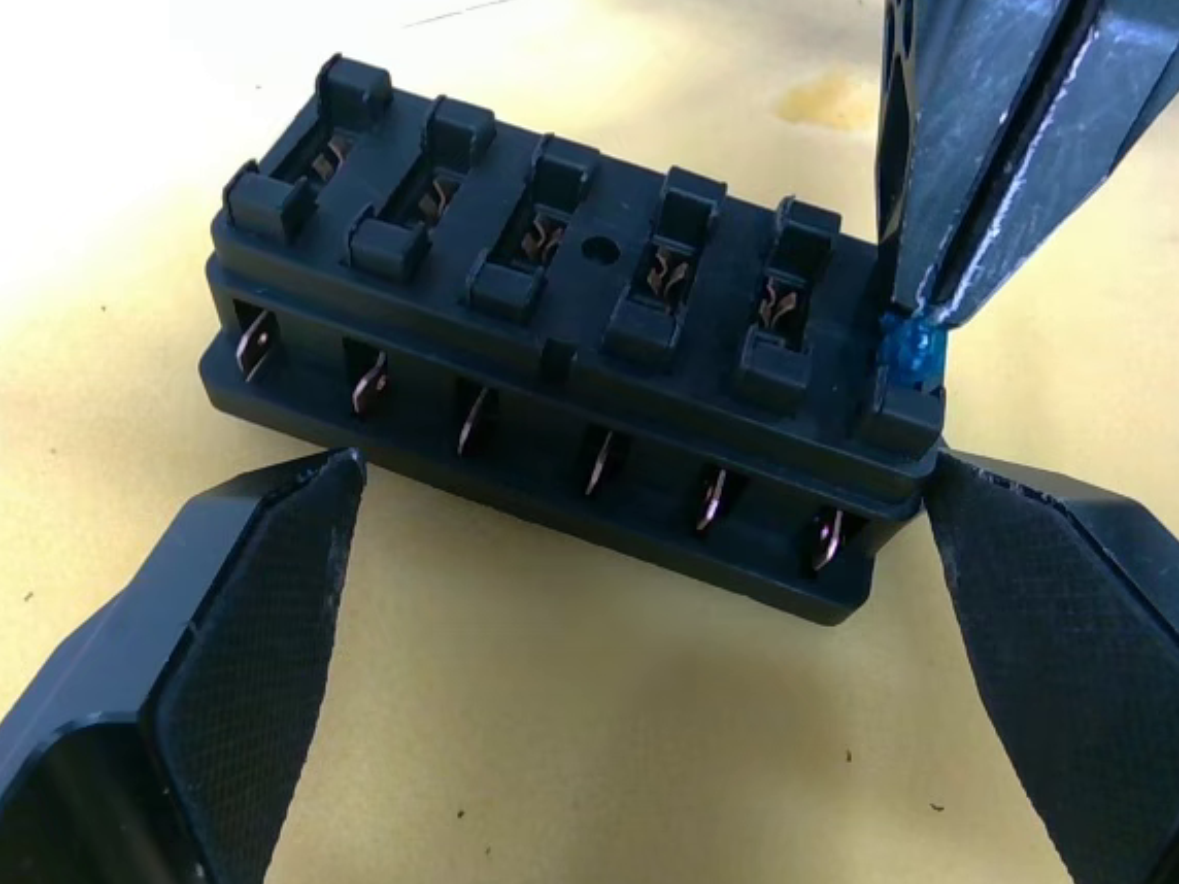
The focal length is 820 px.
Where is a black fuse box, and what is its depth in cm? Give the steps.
Location: (621, 353)
Opposite edges: (223, 205), (933, 454)
Span in pixels = √((933 − 223)² + (454 − 205)²) = 752 px
Actual span ≈ 8.9 cm
Distance = focal length × actual span / span in pixels = 820 × 8.9 / 752 = 9.7 cm
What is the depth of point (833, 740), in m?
0.106
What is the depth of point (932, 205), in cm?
8.9
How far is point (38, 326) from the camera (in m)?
0.126
